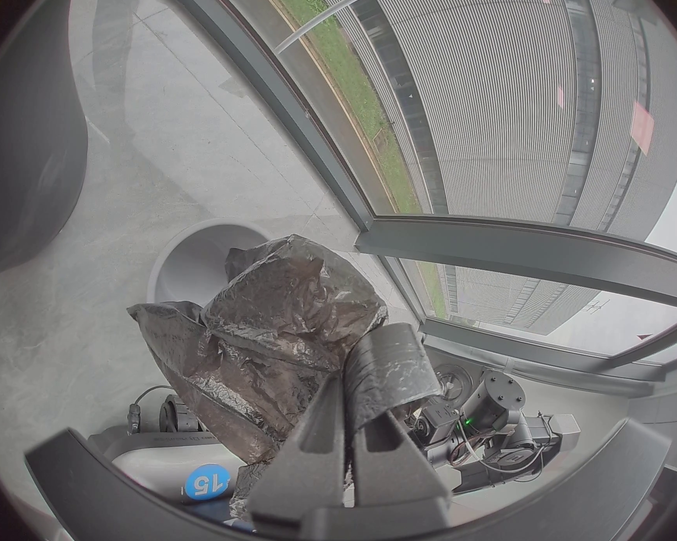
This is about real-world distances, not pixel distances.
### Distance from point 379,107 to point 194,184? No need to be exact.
49 cm

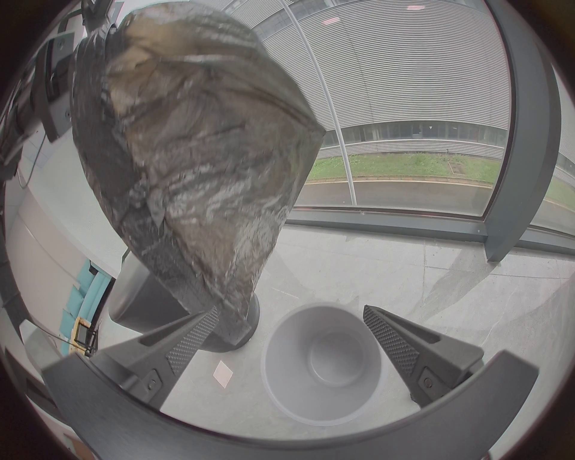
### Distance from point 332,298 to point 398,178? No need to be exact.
47 cm

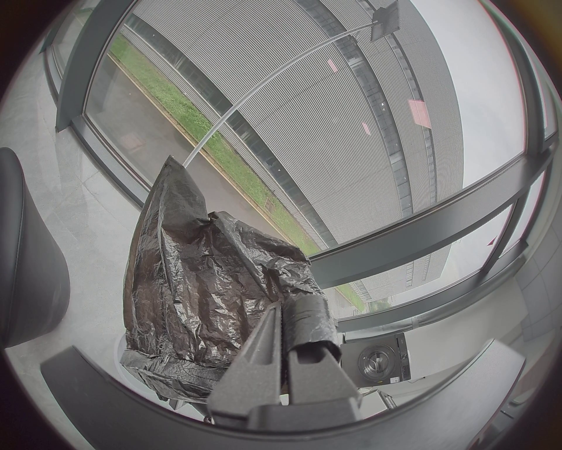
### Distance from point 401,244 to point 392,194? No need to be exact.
25 cm

